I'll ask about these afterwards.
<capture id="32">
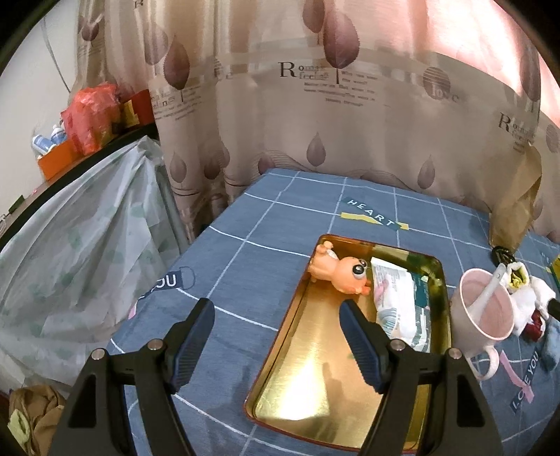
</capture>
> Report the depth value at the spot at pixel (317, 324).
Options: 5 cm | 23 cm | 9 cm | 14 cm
23 cm
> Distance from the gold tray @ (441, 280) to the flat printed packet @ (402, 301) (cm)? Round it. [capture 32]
7 cm
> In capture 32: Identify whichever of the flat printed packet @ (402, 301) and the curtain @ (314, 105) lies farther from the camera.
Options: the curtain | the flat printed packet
the curtain
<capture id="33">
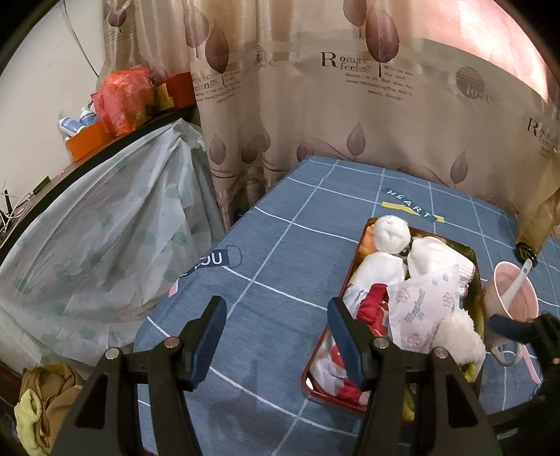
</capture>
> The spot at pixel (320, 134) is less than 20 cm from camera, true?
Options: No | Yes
No
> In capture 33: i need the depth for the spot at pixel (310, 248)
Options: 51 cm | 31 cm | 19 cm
31 cm
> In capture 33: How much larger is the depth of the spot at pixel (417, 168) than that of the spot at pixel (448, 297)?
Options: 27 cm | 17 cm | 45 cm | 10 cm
27 cm
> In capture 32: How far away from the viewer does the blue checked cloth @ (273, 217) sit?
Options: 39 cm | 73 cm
39 cm
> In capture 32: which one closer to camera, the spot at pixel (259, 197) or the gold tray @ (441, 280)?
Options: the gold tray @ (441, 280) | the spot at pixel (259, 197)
the gold tray @ (441, 280)
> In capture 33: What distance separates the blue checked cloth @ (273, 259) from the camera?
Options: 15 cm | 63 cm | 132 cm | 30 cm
30 cm
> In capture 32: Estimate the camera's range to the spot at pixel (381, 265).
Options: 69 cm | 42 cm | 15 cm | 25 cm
25 cm
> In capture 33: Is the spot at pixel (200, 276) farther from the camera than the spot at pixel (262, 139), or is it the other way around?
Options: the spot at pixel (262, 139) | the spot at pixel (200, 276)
the spot at pixel (262, 139)
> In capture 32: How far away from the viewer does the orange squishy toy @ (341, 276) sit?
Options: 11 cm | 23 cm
23 cm
